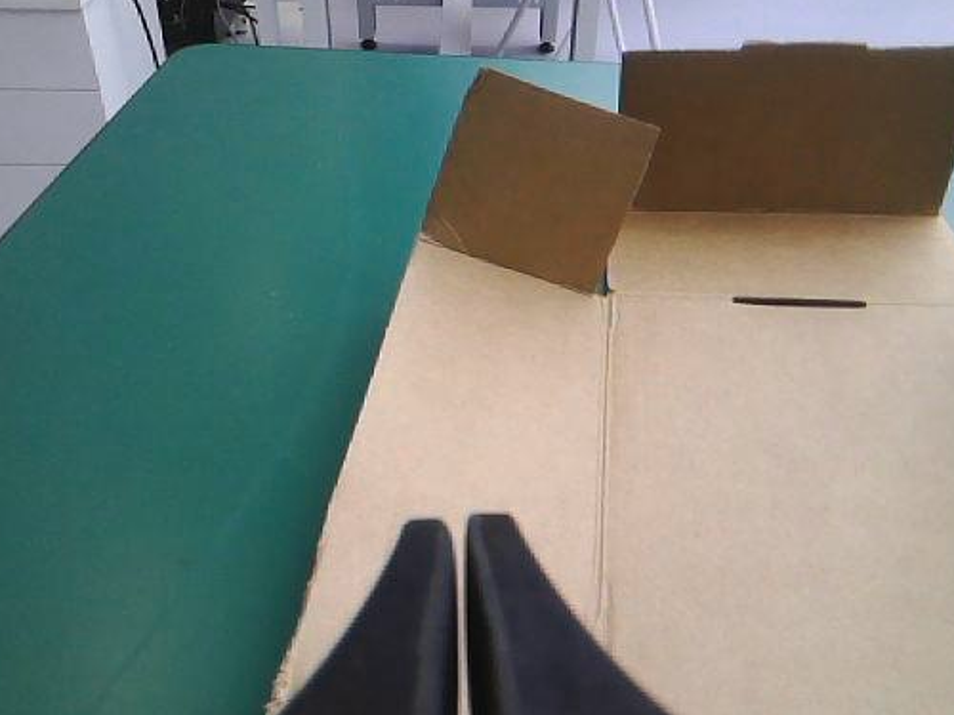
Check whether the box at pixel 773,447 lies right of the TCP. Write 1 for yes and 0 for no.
1

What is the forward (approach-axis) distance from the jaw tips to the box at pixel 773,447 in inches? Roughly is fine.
10 inches

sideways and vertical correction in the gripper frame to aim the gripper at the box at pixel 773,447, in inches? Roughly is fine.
right by 5 inches, down by 4 inches

